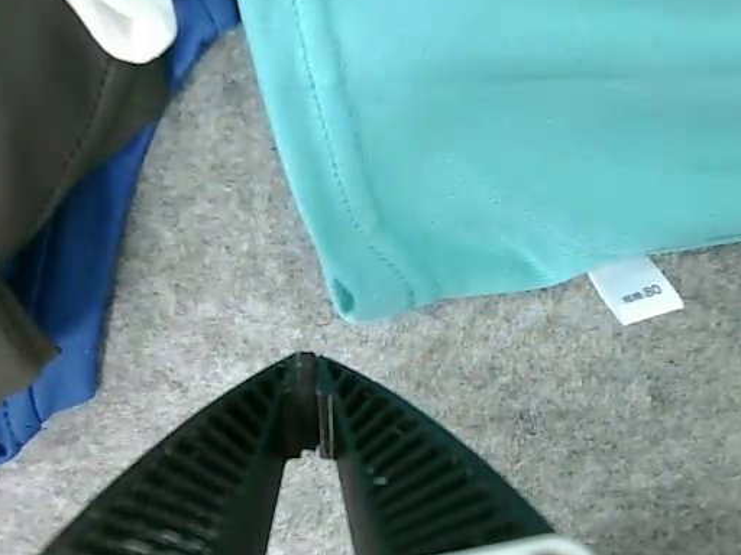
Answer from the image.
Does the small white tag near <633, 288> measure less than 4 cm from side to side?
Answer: Yes
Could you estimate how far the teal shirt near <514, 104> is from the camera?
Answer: 15.6 cm
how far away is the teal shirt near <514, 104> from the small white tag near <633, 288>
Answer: 5.9 cm
